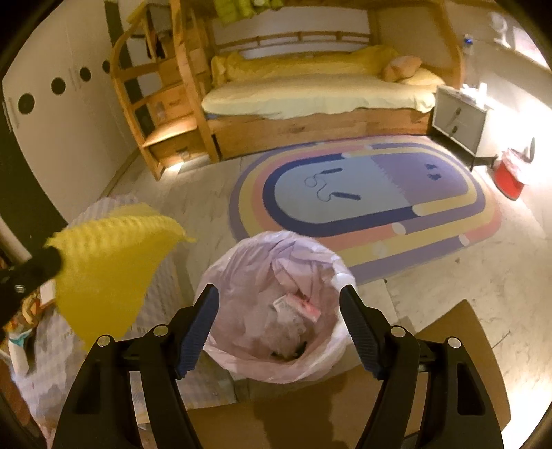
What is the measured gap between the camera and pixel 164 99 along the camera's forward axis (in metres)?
1.131

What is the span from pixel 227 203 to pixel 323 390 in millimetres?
862

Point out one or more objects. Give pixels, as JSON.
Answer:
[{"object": "pink-lined trash bag", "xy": [276, 304]}, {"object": "clear packet", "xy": [296, 306]}]

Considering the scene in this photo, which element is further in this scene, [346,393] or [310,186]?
[310,186]

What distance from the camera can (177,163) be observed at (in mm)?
1342

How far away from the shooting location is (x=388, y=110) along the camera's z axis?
1033 millimetres

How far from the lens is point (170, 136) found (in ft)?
3.537

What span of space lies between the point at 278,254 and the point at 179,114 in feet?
4.710

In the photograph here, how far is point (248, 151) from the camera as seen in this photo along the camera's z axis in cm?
121.4

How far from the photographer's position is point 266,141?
3.859ft

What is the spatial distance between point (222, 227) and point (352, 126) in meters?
0.973

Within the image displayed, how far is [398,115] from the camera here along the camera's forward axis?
1.061 metres

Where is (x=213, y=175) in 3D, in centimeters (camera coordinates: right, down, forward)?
(-37.9, -34.0, 114.4)

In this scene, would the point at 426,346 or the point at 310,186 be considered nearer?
the point at 426,346

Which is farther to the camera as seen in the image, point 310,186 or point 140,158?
point 140,158

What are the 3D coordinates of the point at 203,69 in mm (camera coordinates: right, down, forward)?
(-624, -1369, 1278)

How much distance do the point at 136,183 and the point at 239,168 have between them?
0.901 metres

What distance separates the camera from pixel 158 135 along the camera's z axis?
1120 millimetres
